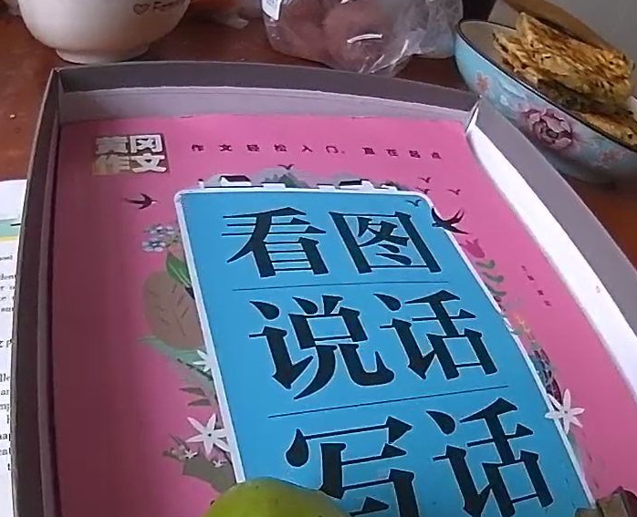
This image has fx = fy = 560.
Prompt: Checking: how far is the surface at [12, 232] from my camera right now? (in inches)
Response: Around 8 in

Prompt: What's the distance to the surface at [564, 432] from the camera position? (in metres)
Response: Around 0.18 m

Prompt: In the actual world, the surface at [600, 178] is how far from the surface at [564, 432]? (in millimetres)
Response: Around 237 mm

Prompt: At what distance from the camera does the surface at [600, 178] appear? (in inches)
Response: Around 14 in

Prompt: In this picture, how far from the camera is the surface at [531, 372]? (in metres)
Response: Around 0.20 m

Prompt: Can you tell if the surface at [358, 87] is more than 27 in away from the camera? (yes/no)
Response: No

